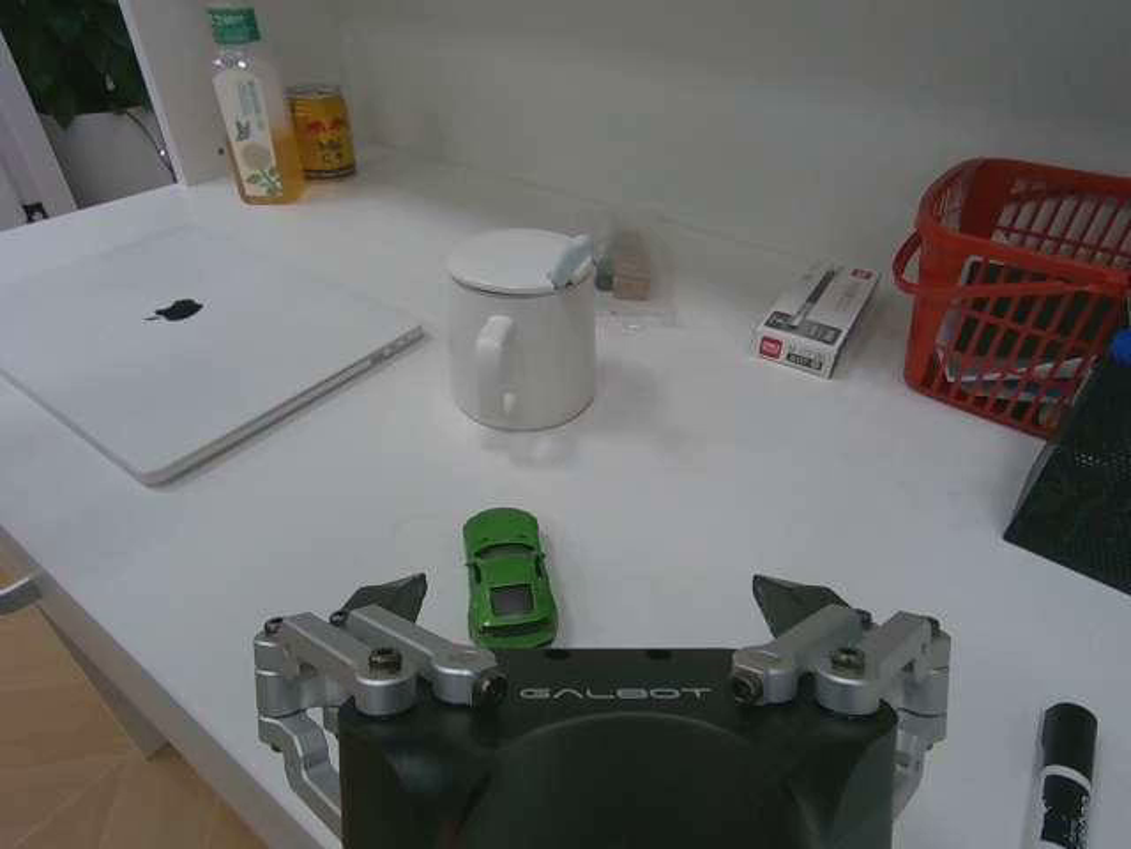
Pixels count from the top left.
(1) Please report the distance between the lens and the red basket.
A. 0.365 m
B. 0.604 m
Solution: A.
(2) Planning a pinch grasp on the white lidded mug: how wide is it?
A. 0.087 m
B. 0.176 m
C. 0.360 m
Solution: A.
(3) Which is more close to camera, the small box or the white lidded mug?
A. the small box
B. the white lidded mug
Solution: B.
